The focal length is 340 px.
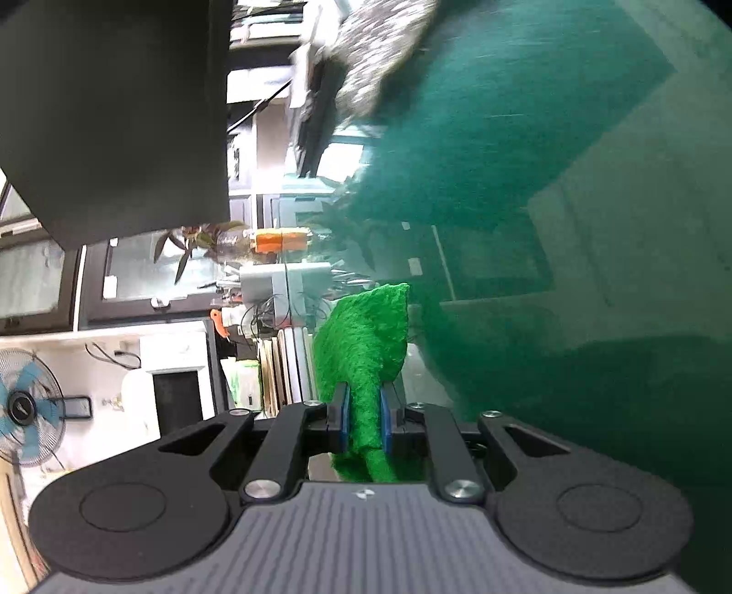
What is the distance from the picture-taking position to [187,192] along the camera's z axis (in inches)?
16.84

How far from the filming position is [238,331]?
2.346 ft

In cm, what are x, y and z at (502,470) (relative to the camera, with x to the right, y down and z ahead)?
(3.3, 3.7, 6.7)

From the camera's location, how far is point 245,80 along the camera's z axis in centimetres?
167.5

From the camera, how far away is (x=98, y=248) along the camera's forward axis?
3.785 ft

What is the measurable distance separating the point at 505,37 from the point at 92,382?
1.615 m

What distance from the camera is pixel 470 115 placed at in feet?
0.398

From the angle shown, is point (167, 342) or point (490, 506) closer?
point (490, 506)

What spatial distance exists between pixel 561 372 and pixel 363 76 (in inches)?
8.50

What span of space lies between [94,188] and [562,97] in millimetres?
509

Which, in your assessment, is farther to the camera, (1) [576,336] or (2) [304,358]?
(2) [304,358]

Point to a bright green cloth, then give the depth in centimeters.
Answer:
(366,347), 14.6 centimeters

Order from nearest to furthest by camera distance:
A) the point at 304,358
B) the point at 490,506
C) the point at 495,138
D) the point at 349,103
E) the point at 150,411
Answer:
the point at 490,506, the point at 495,138, the point at 349,103, the point at 304,358, the point at 150,411

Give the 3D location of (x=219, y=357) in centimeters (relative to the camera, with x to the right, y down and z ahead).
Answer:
(-46.0, 16.1, 105.8)

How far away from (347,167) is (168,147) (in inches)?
9.85

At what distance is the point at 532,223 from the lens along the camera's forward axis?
0.337ft

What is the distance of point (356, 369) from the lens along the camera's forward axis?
0.451 feet

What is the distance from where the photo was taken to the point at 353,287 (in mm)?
278
